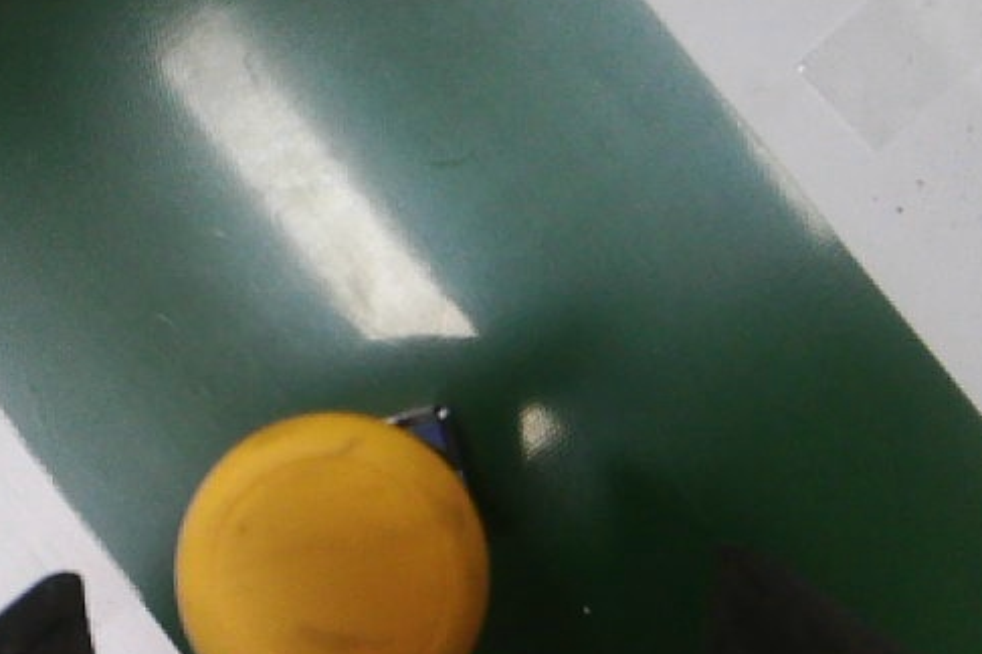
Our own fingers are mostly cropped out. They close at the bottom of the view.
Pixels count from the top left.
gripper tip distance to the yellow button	1.3 centimetres
